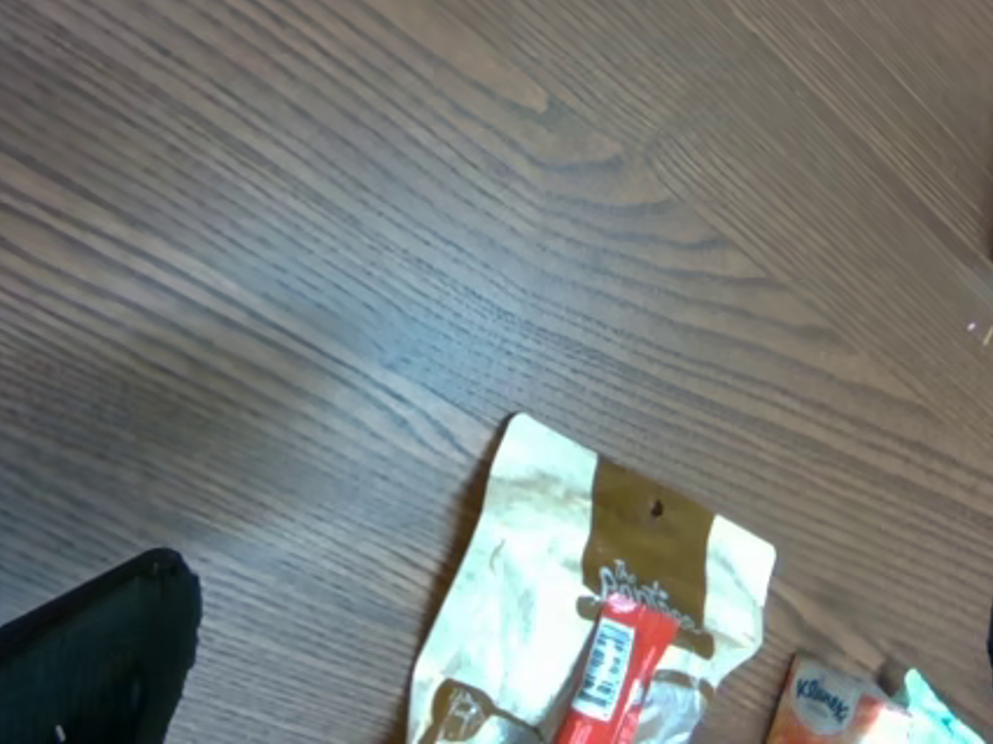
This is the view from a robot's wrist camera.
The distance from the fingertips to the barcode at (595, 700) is 19.9 cm.
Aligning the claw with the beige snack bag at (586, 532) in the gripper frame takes 0.1 cm right and 12.3 cm down.
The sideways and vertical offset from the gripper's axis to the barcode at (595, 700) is 0.4 cm right and 16.5 cm down.
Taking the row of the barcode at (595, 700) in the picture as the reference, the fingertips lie above it.
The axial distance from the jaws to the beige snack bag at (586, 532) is 15.1 cm.
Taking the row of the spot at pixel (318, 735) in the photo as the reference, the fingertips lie above it.
